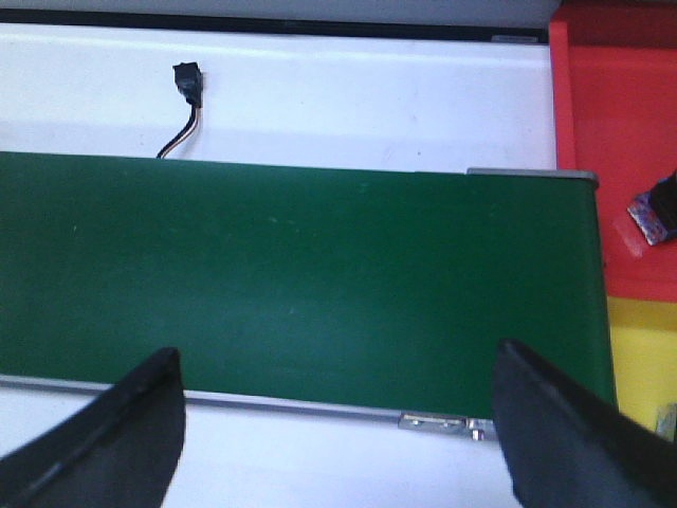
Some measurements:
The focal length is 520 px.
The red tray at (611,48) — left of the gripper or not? no
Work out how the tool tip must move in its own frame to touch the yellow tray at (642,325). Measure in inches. right: 7.8 inches / down: 4.0 inches / forward: 8.2 inches
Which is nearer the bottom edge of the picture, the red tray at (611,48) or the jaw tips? the jaw tips
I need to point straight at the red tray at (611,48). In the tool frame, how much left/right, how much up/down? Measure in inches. right: 8.9 inches / up: 2.7 inches
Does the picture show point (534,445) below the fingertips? yes
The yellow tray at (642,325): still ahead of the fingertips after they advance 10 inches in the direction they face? no
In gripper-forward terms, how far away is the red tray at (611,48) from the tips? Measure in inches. 14.7 inches
